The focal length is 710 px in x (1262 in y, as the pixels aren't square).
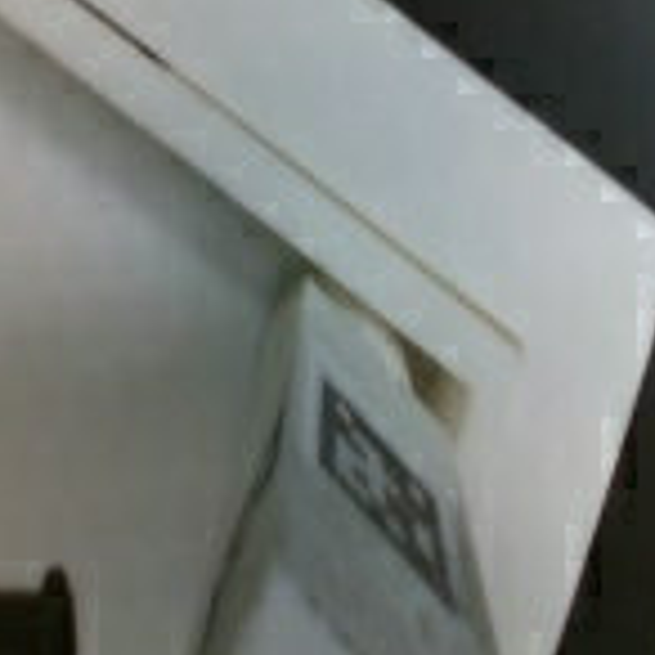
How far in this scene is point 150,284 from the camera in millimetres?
154

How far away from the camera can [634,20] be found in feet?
0.476

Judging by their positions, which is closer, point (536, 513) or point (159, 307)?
point (536, 513)

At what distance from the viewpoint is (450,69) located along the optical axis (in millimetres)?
120

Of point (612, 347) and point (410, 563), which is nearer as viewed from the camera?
point (410, 563)

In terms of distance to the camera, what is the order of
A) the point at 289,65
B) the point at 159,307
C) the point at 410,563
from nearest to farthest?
the point at 410,563 < the point at 289,65 < the point at 159,307

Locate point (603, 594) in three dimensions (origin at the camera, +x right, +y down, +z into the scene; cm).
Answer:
(6.2, 3.4, 16.3)

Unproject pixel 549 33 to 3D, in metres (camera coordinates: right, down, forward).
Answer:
(0.046, -0.034, 0.146)

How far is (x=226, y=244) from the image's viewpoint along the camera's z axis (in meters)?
0.152

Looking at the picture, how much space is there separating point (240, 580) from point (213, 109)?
0.056 m

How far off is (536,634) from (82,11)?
0.339 feet

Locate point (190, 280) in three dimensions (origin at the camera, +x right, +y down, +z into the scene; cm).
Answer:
(-3.0, -0.6, 15.3)

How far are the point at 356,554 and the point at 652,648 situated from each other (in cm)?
11.2

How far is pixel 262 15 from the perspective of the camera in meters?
0.120

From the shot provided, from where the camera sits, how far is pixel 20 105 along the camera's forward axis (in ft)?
0.490

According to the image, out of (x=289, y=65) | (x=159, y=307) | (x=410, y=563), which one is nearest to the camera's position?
(x=410, y=563)

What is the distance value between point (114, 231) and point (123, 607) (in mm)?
50

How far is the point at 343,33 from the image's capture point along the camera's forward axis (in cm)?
12.0

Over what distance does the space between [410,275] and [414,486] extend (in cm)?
2.8

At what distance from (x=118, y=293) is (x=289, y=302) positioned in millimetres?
42

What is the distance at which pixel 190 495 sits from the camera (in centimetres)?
16.0

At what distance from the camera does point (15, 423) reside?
159 millimetres

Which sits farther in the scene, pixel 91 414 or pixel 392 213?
pixel 91 414
